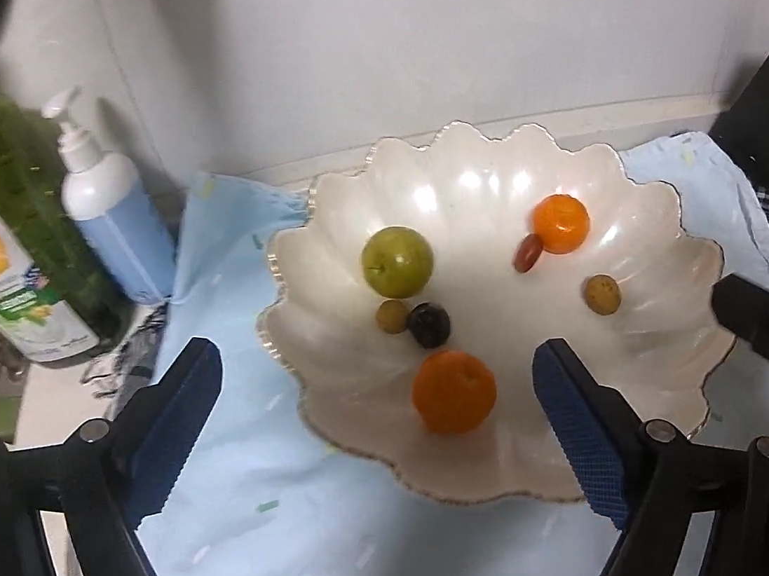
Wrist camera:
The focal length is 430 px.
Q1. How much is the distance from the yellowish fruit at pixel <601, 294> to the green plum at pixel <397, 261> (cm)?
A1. 14 cm

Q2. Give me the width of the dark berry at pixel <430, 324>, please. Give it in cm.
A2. 3 cm

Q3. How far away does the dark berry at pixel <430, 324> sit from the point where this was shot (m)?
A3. 0.25 m

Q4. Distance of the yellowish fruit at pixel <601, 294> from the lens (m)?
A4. 0.25 m

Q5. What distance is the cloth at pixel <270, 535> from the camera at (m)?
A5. 0.18 m

